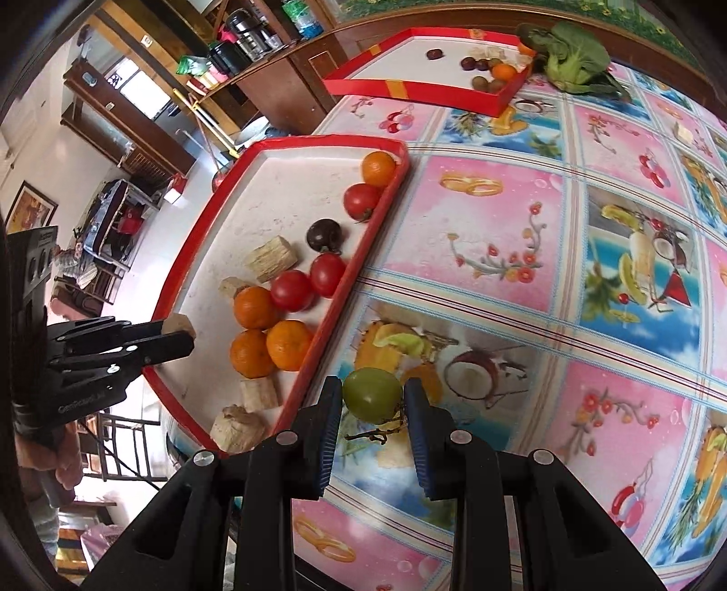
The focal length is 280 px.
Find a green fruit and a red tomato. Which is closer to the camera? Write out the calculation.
Green fruit: at (372, 390), depth ≈ 11.5 cm
Red tomato: at (326, 269), depth ≈ 18.9 cm
Comparison: 11.5 < 18.9
Closer: green fruit
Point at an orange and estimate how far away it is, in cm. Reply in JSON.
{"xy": [289, 339], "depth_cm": 17.7}
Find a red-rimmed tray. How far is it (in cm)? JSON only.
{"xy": [286, 183], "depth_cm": 26.8}
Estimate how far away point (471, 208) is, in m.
0.196
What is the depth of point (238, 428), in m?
0.168
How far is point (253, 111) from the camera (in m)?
1.514
